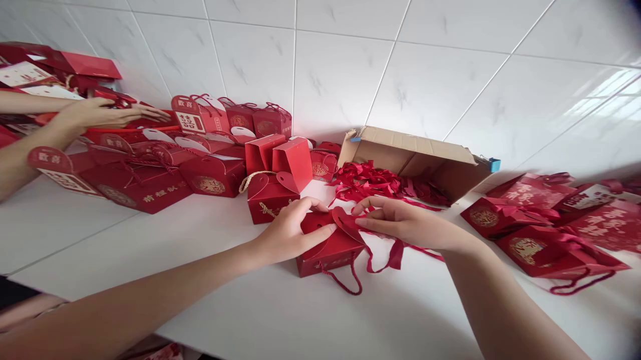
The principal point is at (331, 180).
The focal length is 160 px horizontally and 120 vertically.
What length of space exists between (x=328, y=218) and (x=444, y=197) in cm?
39.6

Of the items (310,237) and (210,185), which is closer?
(310,237)

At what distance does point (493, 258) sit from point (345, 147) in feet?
1.252

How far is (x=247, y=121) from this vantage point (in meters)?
0.510

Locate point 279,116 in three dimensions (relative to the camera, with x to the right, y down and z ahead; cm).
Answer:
(-15.5, -25.7, 47.7)

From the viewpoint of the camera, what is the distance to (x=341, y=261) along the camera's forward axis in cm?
23.3

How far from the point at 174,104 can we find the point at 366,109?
0.534m

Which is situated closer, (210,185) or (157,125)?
(210,185)

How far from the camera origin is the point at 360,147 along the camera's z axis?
56.1 centimetres

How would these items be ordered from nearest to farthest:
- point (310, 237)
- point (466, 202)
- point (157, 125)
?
point (310, 237)
point (466, 202)
point (157, 125)

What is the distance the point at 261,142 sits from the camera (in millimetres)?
343

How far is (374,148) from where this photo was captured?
21.69 inches

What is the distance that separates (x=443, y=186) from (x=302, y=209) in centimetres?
49.2

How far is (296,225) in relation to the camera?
0.199m

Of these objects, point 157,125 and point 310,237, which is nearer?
point 310,237

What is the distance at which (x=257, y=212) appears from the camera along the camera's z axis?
292mm

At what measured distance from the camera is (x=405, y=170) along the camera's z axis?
578 millimetres

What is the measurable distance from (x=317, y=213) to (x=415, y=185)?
15.75 inches

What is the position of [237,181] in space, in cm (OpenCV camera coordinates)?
(-21.1, 0.3, 35.9)

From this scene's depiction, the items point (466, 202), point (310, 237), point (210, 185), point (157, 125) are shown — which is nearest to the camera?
point (310, 237)

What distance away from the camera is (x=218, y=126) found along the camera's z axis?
495mm

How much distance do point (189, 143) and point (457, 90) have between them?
69.1cm

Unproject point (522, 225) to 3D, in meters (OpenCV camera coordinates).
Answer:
(0.401, 0.126, 0.330)
